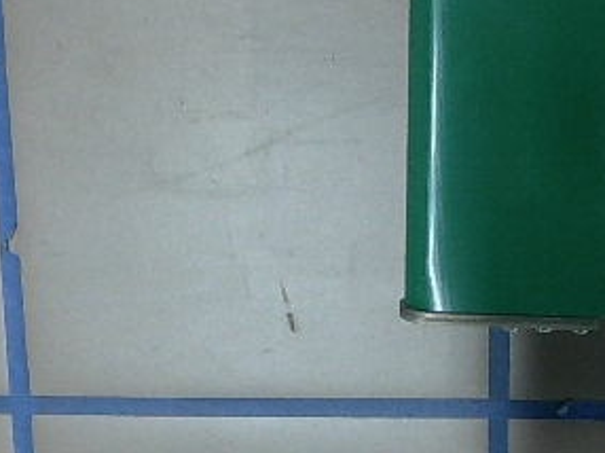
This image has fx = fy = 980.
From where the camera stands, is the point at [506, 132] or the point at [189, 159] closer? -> the point at [506, 132]
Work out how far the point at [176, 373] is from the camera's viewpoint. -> 0.508 meters
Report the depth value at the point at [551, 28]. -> 0.369 meters
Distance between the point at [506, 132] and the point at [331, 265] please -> 0.133 meters
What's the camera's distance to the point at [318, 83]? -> 0.463 meters
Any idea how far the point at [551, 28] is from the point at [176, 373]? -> 0.258 meters
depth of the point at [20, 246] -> 0.506 meters
